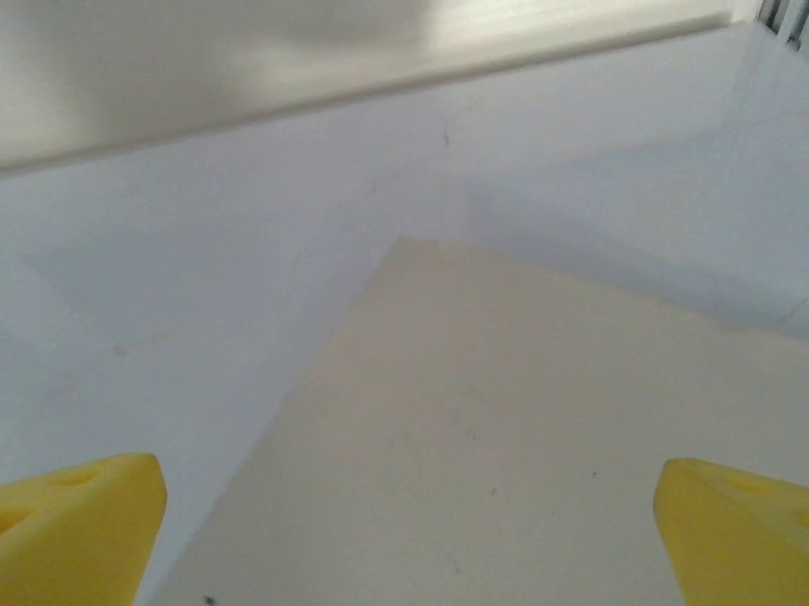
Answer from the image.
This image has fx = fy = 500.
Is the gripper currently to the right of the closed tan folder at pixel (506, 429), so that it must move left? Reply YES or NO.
NO
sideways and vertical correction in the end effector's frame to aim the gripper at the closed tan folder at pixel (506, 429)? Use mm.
It's 42 millimeters to the right and 70 millimeters down in the gripper's frame.
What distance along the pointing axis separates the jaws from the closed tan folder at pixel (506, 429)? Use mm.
94 millimeters or so.
